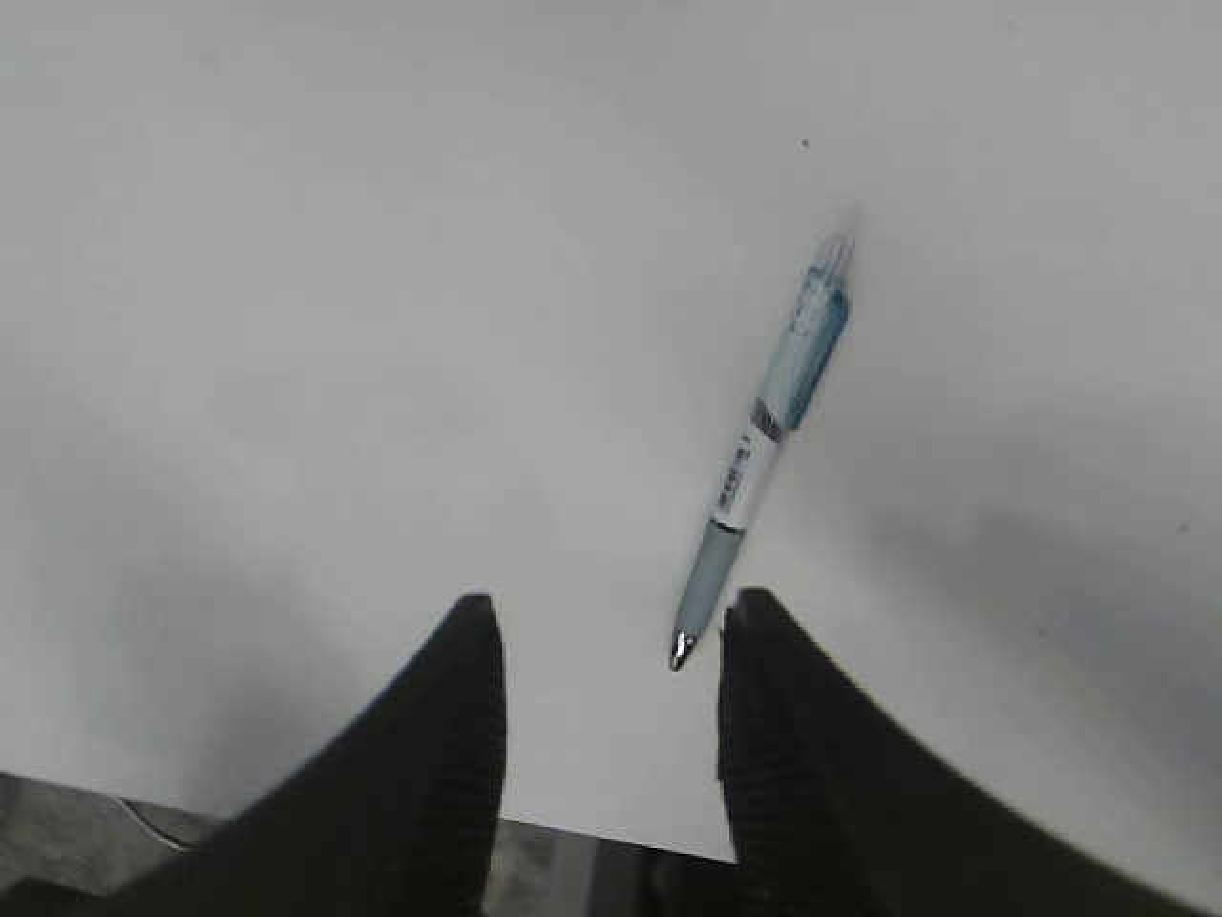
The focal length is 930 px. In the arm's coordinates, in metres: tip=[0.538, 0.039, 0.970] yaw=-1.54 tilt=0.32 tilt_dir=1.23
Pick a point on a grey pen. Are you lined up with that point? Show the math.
Grey pen: at (821, 310)
Where the gripper would land: (767, 330)
Error right in the picture ≈ 0.016 m
Error up in the picture ≈ 0.009 m
Picture right, in the arm's axes = (cos(yaw), sin(yaw)) = (cos(-1.54), sin(-1.54)) = (0.031, -1.000)
Picture up, in the arm's axes = (-sin(yaw), cos(yaw)) = (1.000, 0.031)
Move = error right × picture right + error up × picture up = 0.016 × (0.031, -1.000) + 0.009 × (1.000, 0.031) = (0.009, -0.016) m
Goal = tip + move = (0.538, 0.039) + (0.009, -0.016) = (0.547, 0.023) m
Distance to move = √(0.009² + (-0.016)²) = 0.018 m
Lined up (within 0.02 m)? 0.018 < 0.02, so yes
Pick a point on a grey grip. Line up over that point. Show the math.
Grey grip: at (718, 545)
Where the gripper would land: (767, 330)
Error right in the picture ≈ -0.010 m
Error up in the picture ≈ -0.066 m
Picture right, in the arm's axes = (cos(yaw), sin(yaw)) = (cos(-1.54), sin(-1.54)) = (0.031, -1.000)
Picture up, in the arm's axes = (-sin(yaw), cos(yaw)) = (1.000, 0.031)
Move = error right × picture right + error up × picture up = -0.010 × (0.031, -1.000) + (-0.066) × (1.000, 0.031) = (-0.066, 0.008) m
Goal = tip + move = (0.538, 0.039) + (-0.066, 0.008) = (0.472, 0.047) m
Distance to move = √((-0.066)² + 0.008²) = 0.066 m
Lined up before the move (within 0.02 m)? 0.066 ≥ 0.02, so no
